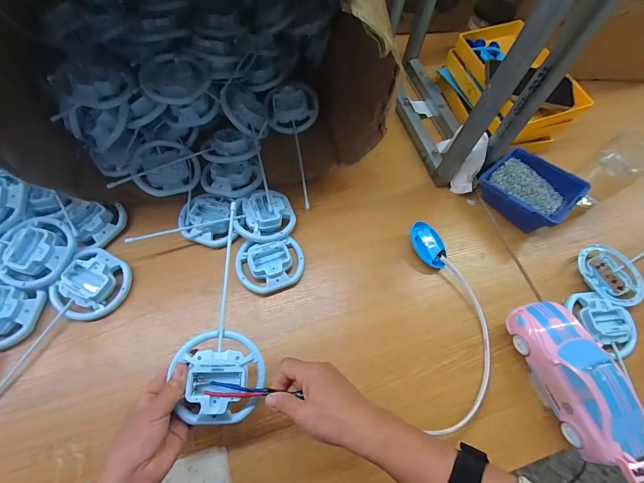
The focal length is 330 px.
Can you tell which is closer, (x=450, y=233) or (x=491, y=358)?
(x=491, y=358)

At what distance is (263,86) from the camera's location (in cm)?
60.1

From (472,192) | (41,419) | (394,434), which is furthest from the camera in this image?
(472,192)

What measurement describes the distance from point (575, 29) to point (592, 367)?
0.390 meters

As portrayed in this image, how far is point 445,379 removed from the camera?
1.496ft

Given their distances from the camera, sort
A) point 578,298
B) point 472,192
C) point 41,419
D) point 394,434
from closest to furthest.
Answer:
point 394,434
point 41,419
point 578,298
point 472,192

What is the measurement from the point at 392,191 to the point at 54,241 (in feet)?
1.787

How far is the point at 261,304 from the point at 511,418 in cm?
37.6

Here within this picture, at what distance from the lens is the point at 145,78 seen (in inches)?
20.24

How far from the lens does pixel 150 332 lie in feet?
1.535

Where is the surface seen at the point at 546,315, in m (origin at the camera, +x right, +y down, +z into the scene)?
(0.302, 0.100, 0.442)

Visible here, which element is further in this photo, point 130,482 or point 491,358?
point 491,358

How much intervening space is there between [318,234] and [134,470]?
0.377 meters

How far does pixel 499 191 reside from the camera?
0.535m

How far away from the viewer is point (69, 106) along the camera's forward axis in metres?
0.503

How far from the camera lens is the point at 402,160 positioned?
63.6cm

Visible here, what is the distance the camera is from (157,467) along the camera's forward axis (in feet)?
1.043

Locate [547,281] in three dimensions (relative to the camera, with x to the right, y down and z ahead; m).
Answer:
(0.363, 0.065, 0.529)

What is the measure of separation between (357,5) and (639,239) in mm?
594

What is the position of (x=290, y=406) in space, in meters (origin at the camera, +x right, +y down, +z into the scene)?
(-0.032, 0.168, 0.334)

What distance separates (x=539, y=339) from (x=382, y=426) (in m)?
0.263

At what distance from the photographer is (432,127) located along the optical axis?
66.7cm

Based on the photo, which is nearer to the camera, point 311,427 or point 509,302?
point 311,427
